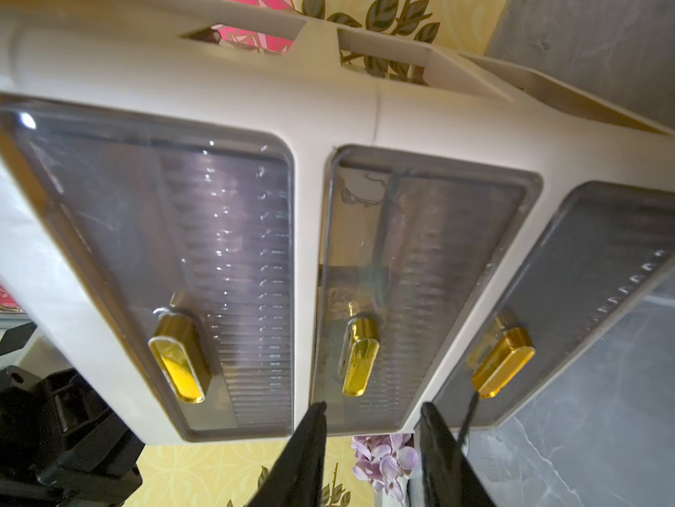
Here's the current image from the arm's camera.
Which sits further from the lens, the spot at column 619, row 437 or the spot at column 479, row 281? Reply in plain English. When the spot at column 479, row 281 and the spot at column 619, row 437 are compared by camera distance, the farther is the spot at column 619, row 437.
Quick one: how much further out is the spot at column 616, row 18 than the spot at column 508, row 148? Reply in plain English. Seen from the camera, the spot at column 616, row 18 lies further off than the spot at column 508, row 148 by about 75 mm.
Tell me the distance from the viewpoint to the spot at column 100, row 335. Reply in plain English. In camera coordinates, the spot at column 100, row 335 has a depth of 109 mm.
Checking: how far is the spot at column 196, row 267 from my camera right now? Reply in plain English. The spot at column 196, row 267 sits 95 mm from the camera.
